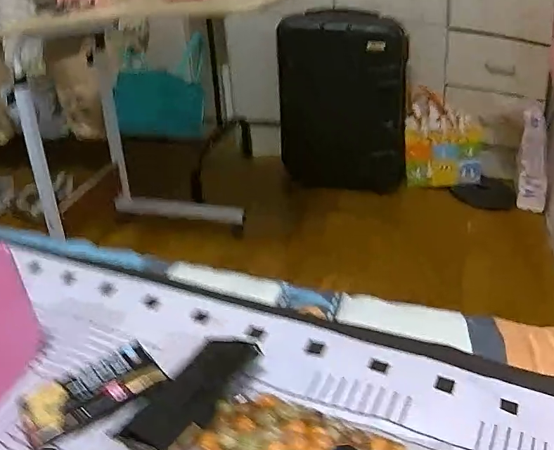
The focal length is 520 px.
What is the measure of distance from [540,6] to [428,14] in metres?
0.371

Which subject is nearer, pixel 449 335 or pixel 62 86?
pixel 449 335

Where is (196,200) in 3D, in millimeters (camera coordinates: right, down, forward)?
(-228, -71, 1493)

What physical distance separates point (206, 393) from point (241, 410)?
3.0 centimetres

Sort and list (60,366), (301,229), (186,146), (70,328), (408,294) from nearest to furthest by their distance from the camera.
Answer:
(60,366)
(70,328)
(408,294)
(301,229)
(186,146)

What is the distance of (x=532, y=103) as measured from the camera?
4.951 feet

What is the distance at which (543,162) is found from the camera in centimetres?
149.2

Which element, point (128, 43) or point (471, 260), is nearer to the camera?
point (471, 260)

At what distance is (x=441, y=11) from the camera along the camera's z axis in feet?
4.857

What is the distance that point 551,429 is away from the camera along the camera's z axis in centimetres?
33.6

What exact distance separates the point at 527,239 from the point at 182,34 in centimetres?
128.7

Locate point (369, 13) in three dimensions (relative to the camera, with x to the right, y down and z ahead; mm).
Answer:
(288, -639, 1460)

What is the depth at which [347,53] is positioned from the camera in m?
1.384

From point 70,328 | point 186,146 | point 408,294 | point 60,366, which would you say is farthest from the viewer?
point 186,146

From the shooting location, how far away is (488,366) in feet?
1.315

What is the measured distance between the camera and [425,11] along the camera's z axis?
58.76 inches

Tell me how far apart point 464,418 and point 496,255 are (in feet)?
3.593

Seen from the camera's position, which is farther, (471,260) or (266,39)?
(266,39)

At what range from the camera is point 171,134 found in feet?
5.205

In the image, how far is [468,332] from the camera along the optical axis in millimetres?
449

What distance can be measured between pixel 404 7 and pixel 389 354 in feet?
4.517

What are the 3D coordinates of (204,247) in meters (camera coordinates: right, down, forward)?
(-0.189, 0.057, 1.355)

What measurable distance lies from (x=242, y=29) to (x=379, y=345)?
138.6 cm
